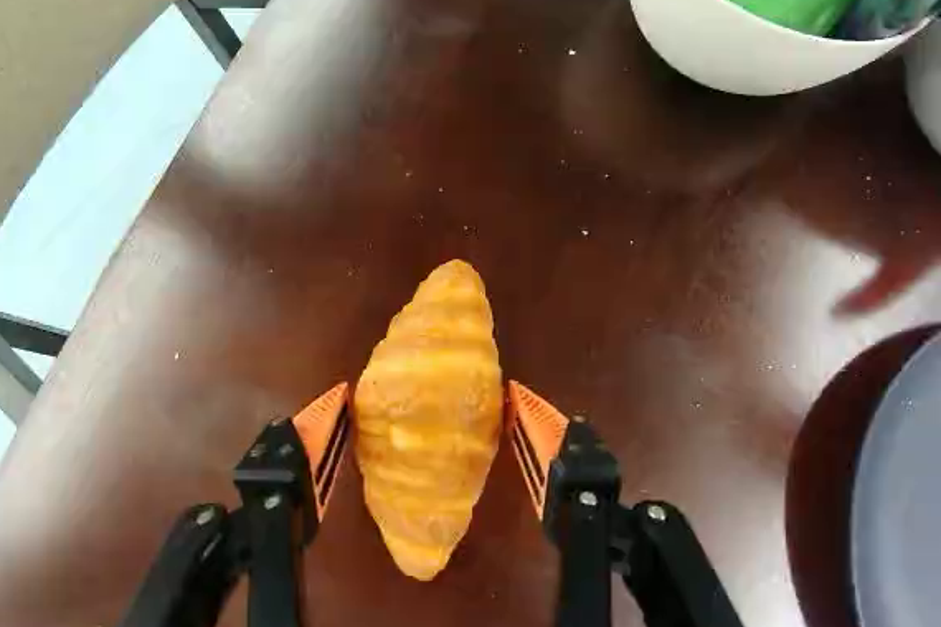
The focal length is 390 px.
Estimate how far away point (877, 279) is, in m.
0.215
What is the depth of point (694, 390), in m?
0.203
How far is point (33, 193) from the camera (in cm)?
98.2
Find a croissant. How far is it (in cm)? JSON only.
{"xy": [430, 405], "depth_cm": 16.0}
